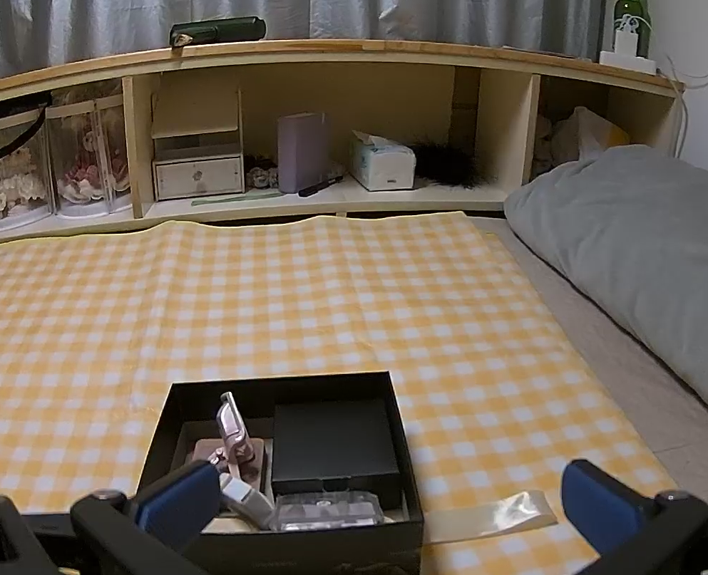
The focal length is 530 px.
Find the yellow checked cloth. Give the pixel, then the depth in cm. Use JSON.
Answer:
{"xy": [170, 322], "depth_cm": 63.5}

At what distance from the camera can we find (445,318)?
650mm

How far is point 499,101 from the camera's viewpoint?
0.992 m

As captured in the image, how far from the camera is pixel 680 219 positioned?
2.101ft

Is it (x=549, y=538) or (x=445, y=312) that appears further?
(x=445, y=312)

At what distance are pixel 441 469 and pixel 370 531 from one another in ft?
0.476

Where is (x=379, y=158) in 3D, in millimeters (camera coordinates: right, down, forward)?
(44, -235, 948)

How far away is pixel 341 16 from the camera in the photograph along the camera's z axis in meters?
1.036

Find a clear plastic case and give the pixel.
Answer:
(324, 509)

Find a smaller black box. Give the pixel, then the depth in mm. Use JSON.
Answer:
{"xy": [334, 441], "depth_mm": 411}

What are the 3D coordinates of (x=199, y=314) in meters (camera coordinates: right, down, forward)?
(-0.196, 0.032, 0.652)

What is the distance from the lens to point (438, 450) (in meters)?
0.454

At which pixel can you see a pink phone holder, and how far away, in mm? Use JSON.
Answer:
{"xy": [234, 434], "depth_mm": 402}

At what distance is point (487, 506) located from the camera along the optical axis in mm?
386

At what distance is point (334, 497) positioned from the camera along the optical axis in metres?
0.365

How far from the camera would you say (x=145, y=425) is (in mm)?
484

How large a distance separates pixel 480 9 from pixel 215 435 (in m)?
1.062

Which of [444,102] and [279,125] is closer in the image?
[279,125]

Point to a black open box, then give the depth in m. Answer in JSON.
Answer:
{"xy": [313, 555], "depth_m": 0.307}

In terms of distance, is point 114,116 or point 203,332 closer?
point 203,332

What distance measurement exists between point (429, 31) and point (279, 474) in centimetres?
102.9

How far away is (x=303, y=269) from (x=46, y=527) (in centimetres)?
67.6
